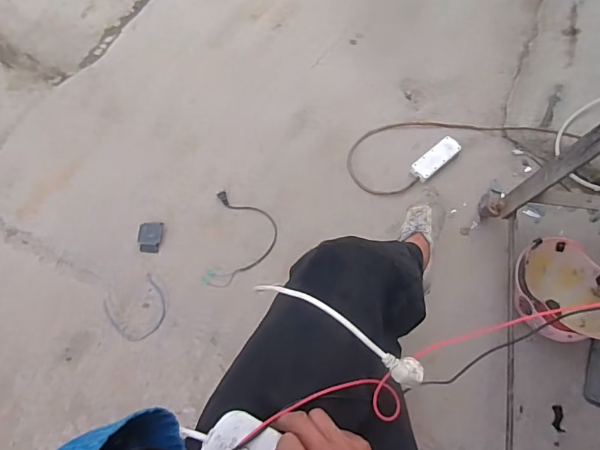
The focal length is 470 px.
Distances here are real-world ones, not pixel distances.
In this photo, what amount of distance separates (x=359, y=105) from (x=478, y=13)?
2.042 feet

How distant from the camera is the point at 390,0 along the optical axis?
1.691 metres

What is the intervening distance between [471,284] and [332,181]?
0.491m

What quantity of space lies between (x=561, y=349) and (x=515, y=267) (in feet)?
0.833

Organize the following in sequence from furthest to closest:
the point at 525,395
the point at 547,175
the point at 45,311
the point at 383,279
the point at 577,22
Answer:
1. the point at 577,22
2. the point at 45,311
3. the point at 525,395
4. the point at 547,175
5. the point at 383,279

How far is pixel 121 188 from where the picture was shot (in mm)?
1367

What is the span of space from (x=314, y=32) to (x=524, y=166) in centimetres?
84.2

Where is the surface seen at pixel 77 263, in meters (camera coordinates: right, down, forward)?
(-0.594, 0.102, 1.300)

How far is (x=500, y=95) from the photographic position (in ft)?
4.803

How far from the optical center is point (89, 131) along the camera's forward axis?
1460mm

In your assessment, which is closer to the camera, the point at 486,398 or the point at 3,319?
the point at 486,398

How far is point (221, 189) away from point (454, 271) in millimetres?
702

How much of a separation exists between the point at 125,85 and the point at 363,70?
30.97 inches

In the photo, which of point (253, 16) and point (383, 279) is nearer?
point (383, 279)

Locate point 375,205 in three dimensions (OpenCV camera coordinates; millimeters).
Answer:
(218, -55, 1322)

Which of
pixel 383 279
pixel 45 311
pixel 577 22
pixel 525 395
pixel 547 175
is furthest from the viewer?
pixel 577 22

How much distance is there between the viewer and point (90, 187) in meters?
1.380

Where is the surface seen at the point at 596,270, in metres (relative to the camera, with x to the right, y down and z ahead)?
(0.728, 0.111, 1.092)

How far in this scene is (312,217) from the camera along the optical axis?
1315mm

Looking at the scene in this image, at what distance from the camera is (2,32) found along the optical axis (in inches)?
66.76

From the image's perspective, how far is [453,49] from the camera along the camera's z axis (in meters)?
1.589

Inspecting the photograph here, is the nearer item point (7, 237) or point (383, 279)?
point (383, 279)

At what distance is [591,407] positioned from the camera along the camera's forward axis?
109.6 cm
